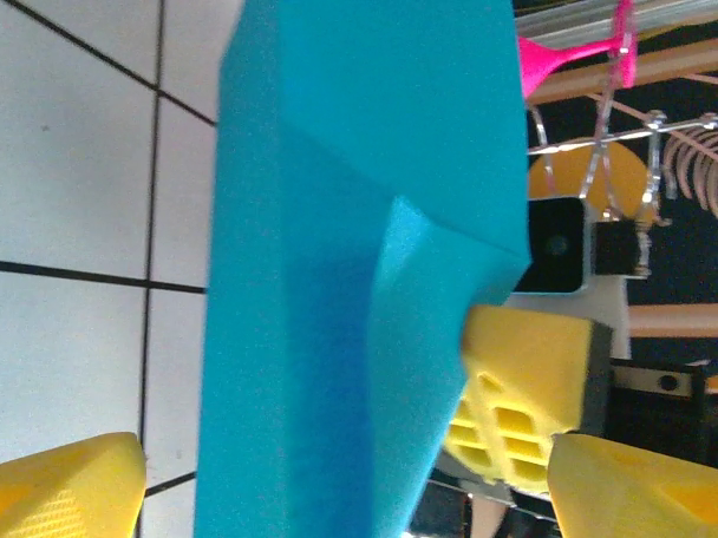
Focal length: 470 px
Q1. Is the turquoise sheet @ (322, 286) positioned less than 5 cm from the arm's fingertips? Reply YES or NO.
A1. YES

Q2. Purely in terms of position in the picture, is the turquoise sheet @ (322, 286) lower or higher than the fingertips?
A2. higher

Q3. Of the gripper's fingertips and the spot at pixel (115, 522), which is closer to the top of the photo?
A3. the gripper's fingertips

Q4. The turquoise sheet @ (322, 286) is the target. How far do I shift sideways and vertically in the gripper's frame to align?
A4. left by 0.4 cm, up by 3.4 cm

